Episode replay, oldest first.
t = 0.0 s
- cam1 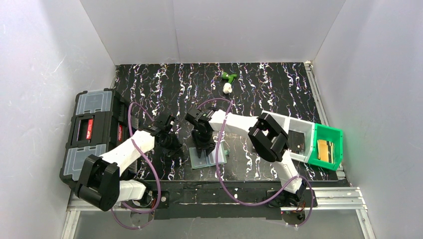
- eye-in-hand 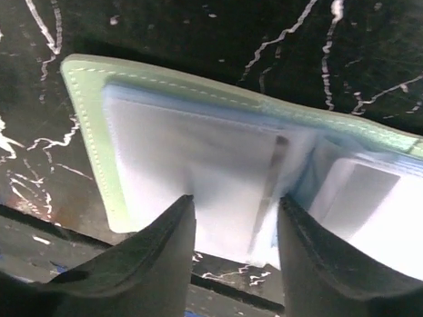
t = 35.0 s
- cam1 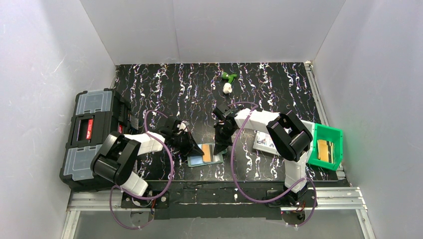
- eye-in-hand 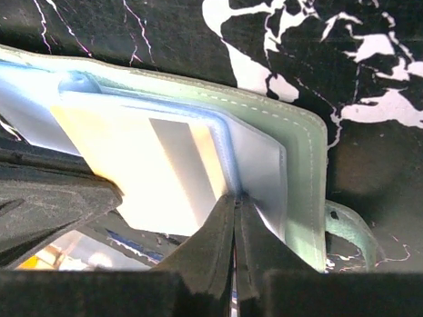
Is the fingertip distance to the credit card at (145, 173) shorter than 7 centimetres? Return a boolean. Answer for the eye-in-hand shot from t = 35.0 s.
True
